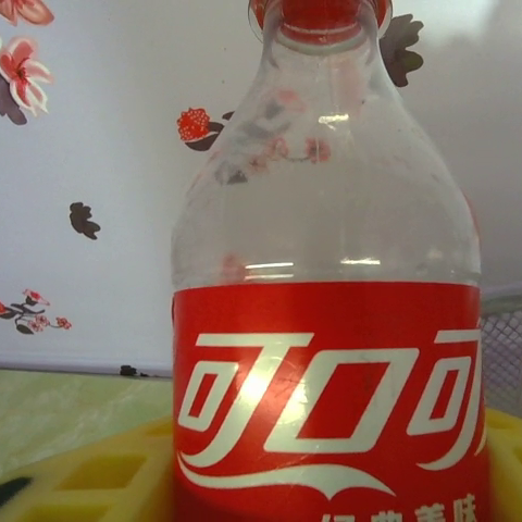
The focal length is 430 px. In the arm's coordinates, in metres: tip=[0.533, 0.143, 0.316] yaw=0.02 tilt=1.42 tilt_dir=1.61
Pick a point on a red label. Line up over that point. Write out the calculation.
Red label: at (330, 397)
Going straight down, the gripper lands at: (329, 427)
Gap right in the picture ≈ 0.006 m
Gap up in the picture ≈ -0.017 m, after correcting for the viewing angle (in raw pixels, the point is above the landing spot)
Picture right, in the arm's axes = (cos(yaw), sin(yaw)) = (cos(0.02), sin(0.02)) = (1.000, 0.020)
Picture up, in the arm's axes = (-sin(yaw), cos(yaw)) = (-0.020, 1.000)
Move = gap right · picture right + gap up · picture up = 0.006 · (1.000, 0.020) + (-0.017) · (-0.020, 1.000) = (0.006, -0.017) m
New position = tip + move = (0.533, 0.143) + (0.006, -0.017) = (0.539, 0.126) m
Length of the move = √(0.006² + (-0.017)²) = 0.018 m
Lined up before the move (within 0.02 m)? 0.018 < 0.02, so yes
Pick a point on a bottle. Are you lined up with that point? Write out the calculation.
Bottle: at (326, 258)
Going straight down, the gripper lands at: (329, 427)
Gap right in the picture ≈ 0.008 m
Gap up in the picture ≈ -0.001 m
Picture right, in the arm's axes = (cos(yaw), sin(yaw)) = (cos(0.02), sin(0.02)) = (1.000, 0.020)
Picture up, in the arm's axes = (-sin(yaw), cos(yaw)) = (-0.020, 1.000)
Move = gap right · picture right + gap up · picture up = 0.008 · (1.000, 0.020) + (-0.001) · (-0.020, 1.000) = (0.008, -0.001) m
New position = tip + move = (0.533, 0.143) + (0.008, -0.001) = (0.541, 0.142) m
Length of the move = √(0.008² + (-0.001)²) = 0.008 m
Lined up (within 0.02 m)? 0.008 < 0.02, so yes
